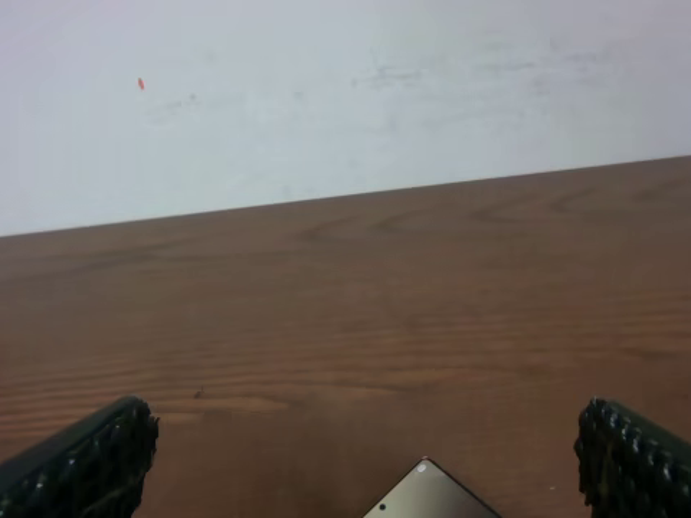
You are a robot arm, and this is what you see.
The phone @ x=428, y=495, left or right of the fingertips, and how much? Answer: Right: 1.2 inches
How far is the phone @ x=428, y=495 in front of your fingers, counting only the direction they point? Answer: 3.7 inches
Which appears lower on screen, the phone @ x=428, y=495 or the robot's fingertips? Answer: The phone @ x=428, y=495
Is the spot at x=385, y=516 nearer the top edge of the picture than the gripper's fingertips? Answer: No
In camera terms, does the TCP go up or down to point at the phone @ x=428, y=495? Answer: Down
